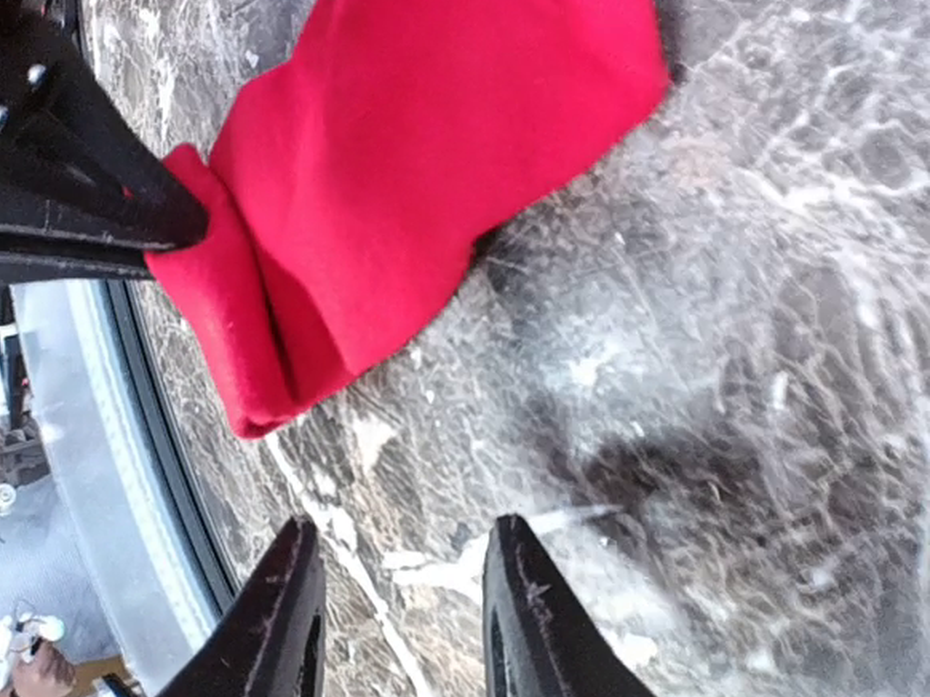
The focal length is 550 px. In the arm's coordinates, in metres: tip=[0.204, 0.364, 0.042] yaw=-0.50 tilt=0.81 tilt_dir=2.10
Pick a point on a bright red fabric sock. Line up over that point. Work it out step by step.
Bright red fabric sock: pixel (445, 91)
Going straight down, the gripper lands at: (521, 474)
Error right in the image ≈ -0.014 m
Error up in the image ≈ 0.073 m
Image right, in the arm's axes = (cos(yaw), sin(yaw)) = (cos(-0.50), sin(-0.50)) = (0.878, -0.479)
Image up, in the arm's axes = (-sin(yaw), cos(yaw)) = (0.479, 0.878)
Move = error right × image right + error up × image up = -0.014 × (0.878, -0.479) + 0.073 × (0.479, 0.878) = (0.023, 0.071) m
Goal = tip + move = (0.204, 0.364) + (0.023, 0.071) = (0.227, 0.435) m
Length of the move = √(0.023² + 0.071²) = 0.075 m
Already lined up (within 0.02 m)? 0.075 ≥ 0.02, so no
